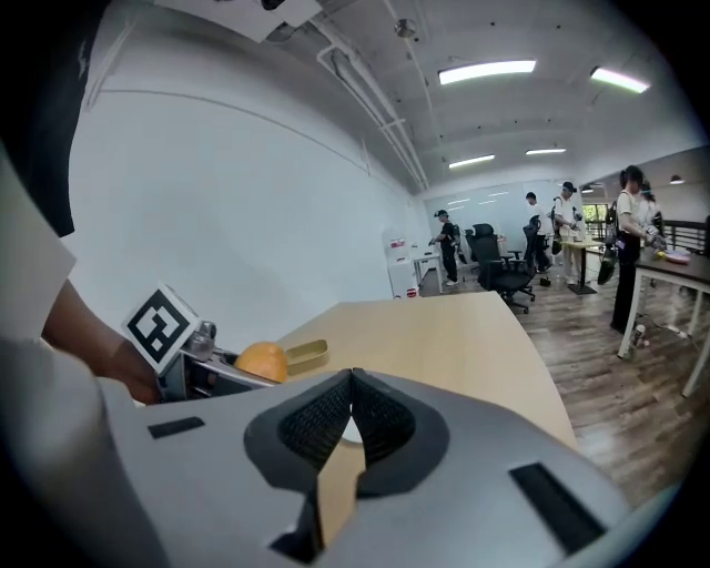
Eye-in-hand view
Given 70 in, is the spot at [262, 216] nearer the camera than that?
yep

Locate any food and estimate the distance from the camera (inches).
[263, 361], 7.1 in

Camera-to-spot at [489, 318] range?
19.9 in

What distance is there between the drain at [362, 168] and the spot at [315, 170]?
no drain visible

